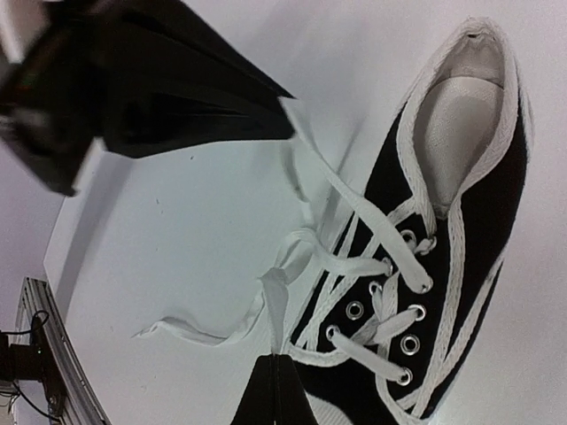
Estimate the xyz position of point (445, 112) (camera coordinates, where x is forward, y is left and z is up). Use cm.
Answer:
(14.0, -9.0, 5.4)

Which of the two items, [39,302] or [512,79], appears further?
[39,302]

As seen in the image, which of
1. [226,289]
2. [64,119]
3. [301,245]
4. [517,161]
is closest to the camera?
[64,119]

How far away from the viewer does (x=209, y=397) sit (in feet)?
0.695

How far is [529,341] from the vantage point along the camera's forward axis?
4.54 inches

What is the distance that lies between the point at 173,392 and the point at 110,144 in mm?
228

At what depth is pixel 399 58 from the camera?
0.667ft

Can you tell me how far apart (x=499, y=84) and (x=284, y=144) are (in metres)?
0.162

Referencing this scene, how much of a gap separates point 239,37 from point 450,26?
0.235 meters

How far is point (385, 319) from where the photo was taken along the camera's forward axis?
116 millimetres

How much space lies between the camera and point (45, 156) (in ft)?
0.286

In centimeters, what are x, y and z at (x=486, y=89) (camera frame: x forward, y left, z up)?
(12.9, -11.4, 6.7)

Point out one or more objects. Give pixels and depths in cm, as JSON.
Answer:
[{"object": "shoe", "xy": [461, 266], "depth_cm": 9.5}]

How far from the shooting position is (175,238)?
0.279m

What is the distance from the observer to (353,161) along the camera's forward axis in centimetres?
20.3

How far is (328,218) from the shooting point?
0.662ft

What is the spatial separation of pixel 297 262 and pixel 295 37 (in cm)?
21.9

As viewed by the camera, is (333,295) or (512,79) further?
(333,295)
